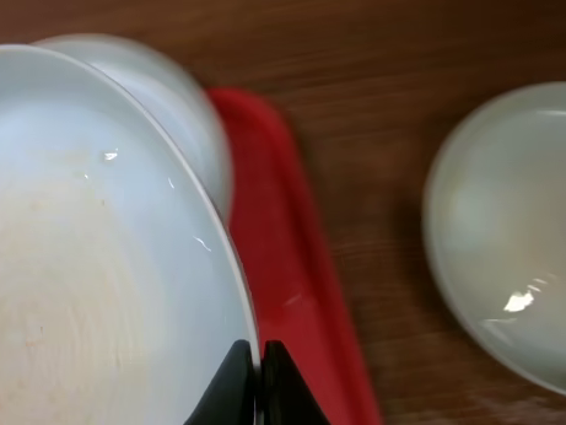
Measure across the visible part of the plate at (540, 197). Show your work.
Physical span ≈ 18.3 cm
Opposite edges: (539, 86), (539, 383)
Span in pixels = 383 - 86 = 297 px
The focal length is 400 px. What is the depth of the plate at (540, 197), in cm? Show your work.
Depth = focal length · physical span / span in pixels = 400 · 18.3 / 297 = 24.6 cm
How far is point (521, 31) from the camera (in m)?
0.287
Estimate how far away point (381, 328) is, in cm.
24.0
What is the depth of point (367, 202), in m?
0.259
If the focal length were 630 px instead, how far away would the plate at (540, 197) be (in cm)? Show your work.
Depth = focal length · physical span / span in pixels = 630 · 18.3 / 297 = 38.8 cm
